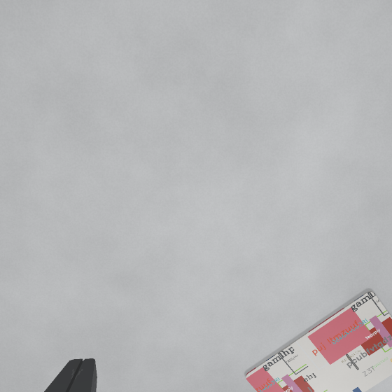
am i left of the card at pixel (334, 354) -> yes
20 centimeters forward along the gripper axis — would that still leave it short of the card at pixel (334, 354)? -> no
